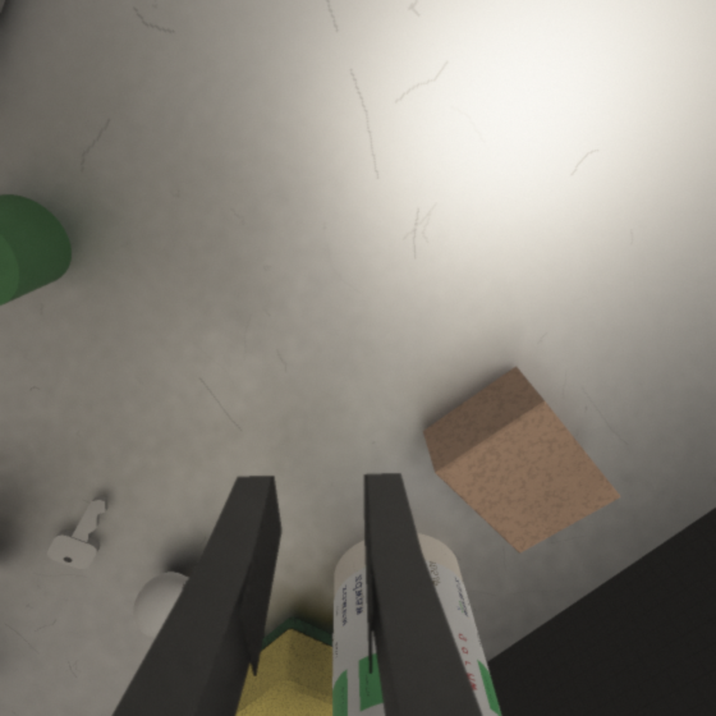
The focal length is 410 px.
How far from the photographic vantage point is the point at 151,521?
19.5 cm

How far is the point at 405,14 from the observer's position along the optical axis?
11.4cm

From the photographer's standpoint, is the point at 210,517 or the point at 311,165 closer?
the point at 311,165

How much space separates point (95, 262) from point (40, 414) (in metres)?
0.072

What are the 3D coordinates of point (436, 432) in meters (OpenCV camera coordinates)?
(0.032, 0.031, 0.170)

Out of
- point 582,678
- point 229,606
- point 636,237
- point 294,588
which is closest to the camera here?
point 229,606

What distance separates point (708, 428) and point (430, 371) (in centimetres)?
13.0

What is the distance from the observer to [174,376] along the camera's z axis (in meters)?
0.162

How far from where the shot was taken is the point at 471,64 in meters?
0.120

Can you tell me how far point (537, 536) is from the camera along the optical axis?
6.69 inches

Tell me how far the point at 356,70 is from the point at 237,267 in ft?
0.231

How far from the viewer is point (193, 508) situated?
0.631 feet

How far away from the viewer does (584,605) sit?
21.09 inches

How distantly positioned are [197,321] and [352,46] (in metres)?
0.100

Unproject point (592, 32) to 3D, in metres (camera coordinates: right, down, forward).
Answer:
(0.067, -0.092, 0.118)

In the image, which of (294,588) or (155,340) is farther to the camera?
(294,588)

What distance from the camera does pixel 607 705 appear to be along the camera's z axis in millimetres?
461
